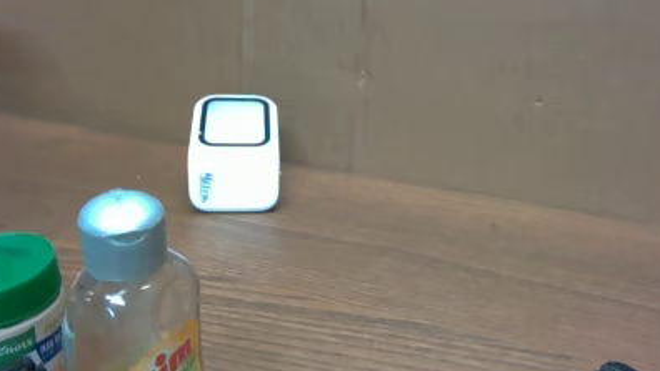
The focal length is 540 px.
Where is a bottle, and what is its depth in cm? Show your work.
Position in the image: (132, 350)
Edge pixels: (66, 347), (199, 337)
Size in pixels = √((199 - 66)² + (347 - 337)²) = 133 px
Actual size ≈ 5.3 cm
Depth = focal length × actual size / size in pixels = 540 × 5.3 / 133 = 21.5 cm
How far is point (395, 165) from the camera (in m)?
0.64
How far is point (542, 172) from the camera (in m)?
0.58
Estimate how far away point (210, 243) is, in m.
0.49
